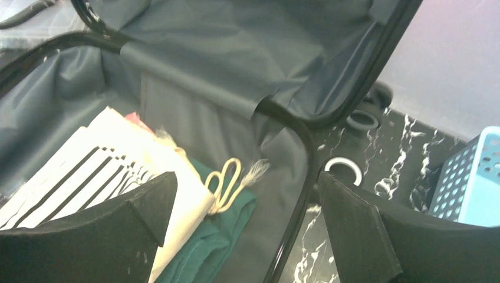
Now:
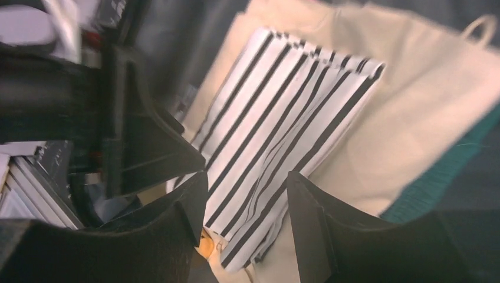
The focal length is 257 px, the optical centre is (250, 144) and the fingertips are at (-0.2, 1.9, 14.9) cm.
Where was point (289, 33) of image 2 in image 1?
[114, 149]
